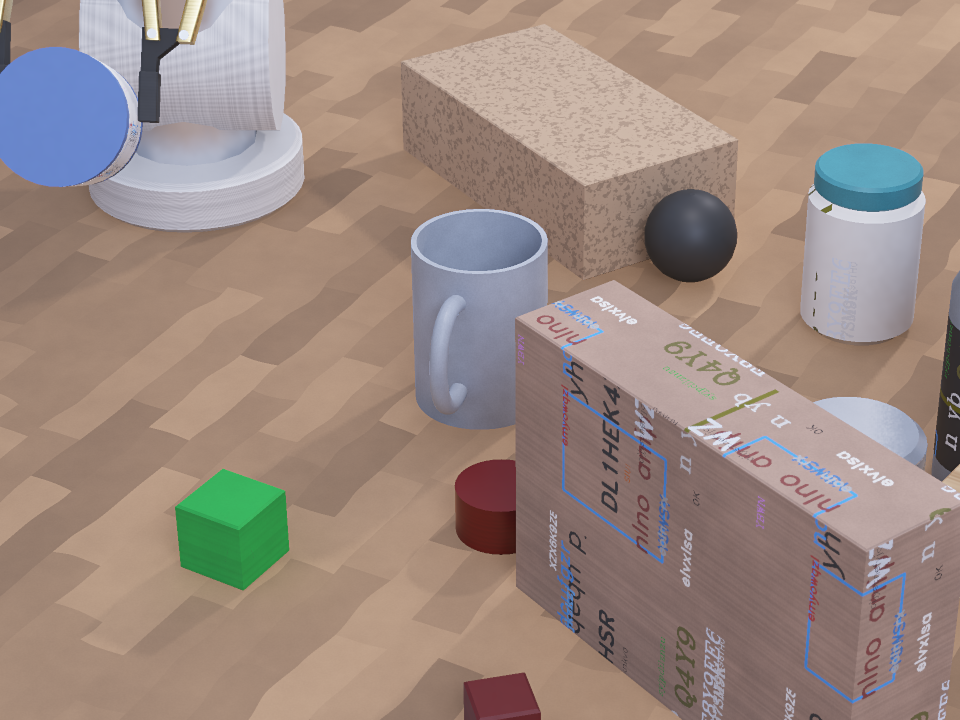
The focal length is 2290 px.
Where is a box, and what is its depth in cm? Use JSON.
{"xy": [560, 142], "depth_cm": 142.2}
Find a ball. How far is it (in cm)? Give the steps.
Pixel: (690, 235)
Opposite edges: (644, 235), (736, 235)
Size in pixels = 736 - 644 = 92 px
Actual size ≈ 5.5 cm
Depth = focal length × actual size / size in pixels = 2290 × 5.5 / 92 = 136.9 cm
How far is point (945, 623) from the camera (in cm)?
95.7
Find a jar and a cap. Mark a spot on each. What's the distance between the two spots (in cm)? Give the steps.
Jar: pixel (863, 244), depth ≈ 129.6 cm
Cap: pixel (487, 506), depth ≈ 115.5 cm
Difference across the image ≈ 25.5 cm
Depth difference = 129.6 - 115.5 = 14.1 cm
Distance = √(difference across the image² + depth difference²) = √(25.5² + 14.1²) = 29.1 cm
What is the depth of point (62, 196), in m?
1.512
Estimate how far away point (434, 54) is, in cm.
154.0
